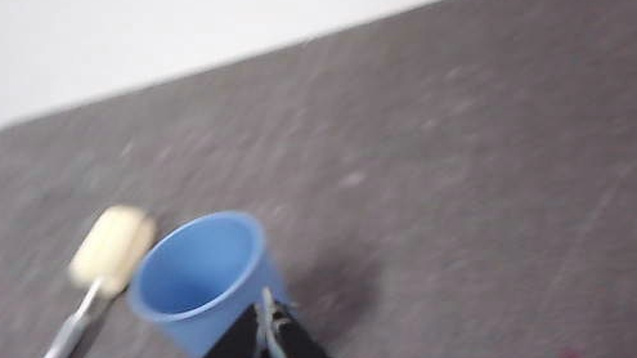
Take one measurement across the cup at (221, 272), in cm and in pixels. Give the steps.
Physical size ~ 7.6 cm
Edge pixels: (146, 320), (266, 244)
Size in pixels = sqrt((266 - 146)**2 + (320 - 244)**2) = 142 px
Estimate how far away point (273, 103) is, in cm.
68.2
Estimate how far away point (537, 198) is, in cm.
40.4
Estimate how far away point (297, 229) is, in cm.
49.0
